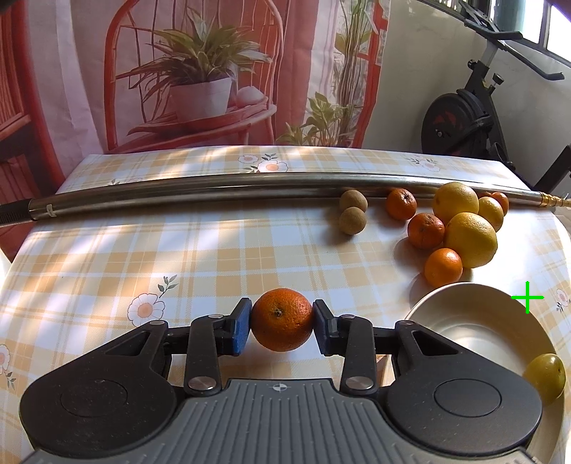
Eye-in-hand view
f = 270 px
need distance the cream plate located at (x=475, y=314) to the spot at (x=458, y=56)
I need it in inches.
61.9 in
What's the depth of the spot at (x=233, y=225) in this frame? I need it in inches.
9.8 in
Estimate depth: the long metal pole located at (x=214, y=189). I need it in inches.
10.1 in
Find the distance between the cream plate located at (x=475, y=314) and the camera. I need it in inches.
6.9 in
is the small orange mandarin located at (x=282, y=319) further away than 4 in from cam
yes
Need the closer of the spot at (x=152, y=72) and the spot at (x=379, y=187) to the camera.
the spot at (x=379, y=187)
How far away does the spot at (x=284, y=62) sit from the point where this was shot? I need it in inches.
21.7 in
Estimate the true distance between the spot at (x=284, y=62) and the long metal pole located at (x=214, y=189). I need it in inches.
19.4 in
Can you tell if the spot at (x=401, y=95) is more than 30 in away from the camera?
yes
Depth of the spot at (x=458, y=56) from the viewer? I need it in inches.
37.6 in
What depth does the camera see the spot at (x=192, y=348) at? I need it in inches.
3.0 in
